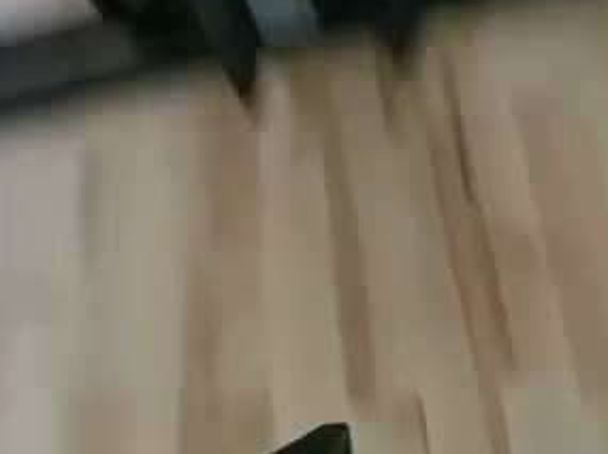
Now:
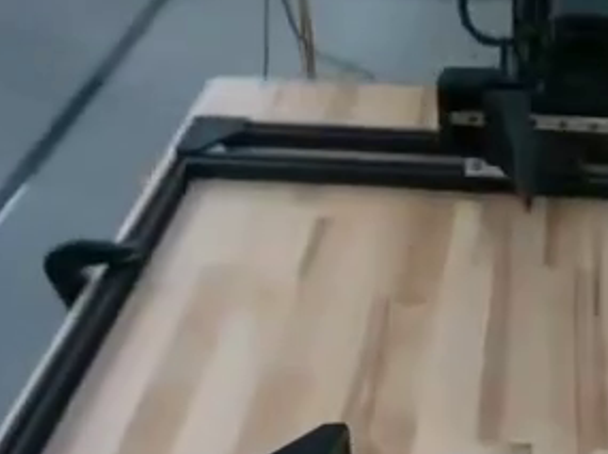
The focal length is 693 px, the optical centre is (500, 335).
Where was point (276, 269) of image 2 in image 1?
[48, 251]
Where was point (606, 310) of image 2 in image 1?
[479, 177]
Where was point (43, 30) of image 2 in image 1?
out of view
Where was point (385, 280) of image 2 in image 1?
[188, 223]
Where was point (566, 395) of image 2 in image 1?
[452, 316]
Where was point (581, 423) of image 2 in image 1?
[478, 349]
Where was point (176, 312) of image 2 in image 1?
out of view
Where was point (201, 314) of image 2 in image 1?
out of view
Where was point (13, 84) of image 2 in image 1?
out of view
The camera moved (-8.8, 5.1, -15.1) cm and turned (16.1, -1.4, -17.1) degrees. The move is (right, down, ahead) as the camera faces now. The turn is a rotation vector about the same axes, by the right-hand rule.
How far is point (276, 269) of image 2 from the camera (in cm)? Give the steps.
Match in image 1: (48, 251)
Lens distortion: too large to triangulate
Depth ≈ 66.6 cm
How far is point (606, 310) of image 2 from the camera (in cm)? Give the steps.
Match in image 1: (479, 177)
Lens distortion: small
Without the rotation = (479, 177) rotated by (-16.1, 1.4, 17.1) degrees = (514, 375)
Parallax in x = 514 − 606 = -92 px
Pixels from centre = 514 − 500 = 14 px
Depth = (focal length × move right − pixels from centre × move ahead) ÷ parallax = (693 × (-8.8) − 14 × (-15.1)) ÷ (-92) = (-6098.4 − (-211.4)) ÷ (-92) = -5887 ÷ (-92) = 64.0 cm
